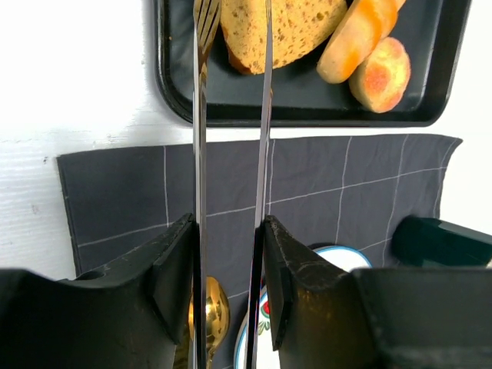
**Question:** Look at the black rectangular tray at 429,28: is the dark placemat at 339,190 to its left or its right in the photo?
**Answer:** left

**Question:** In which horizontal direction in the image should the gripper be moved to increase its clearance from the small round orange bun?
**Answer:** left

**Question:** gripper right or left of the long striped golden bread roll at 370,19?
**Answer:** left

**Question:** On the screen, to get to the long striped golden bread roll, which vertical direction does the dark placemat at 339,190 need to take?
**Answer:** up

**Question:** In camera depth, does carrying the black rectangular tray at 429,28 to the long striped golden bread roll take it farther from the lens or closer to the lens?
**Answer:** closer

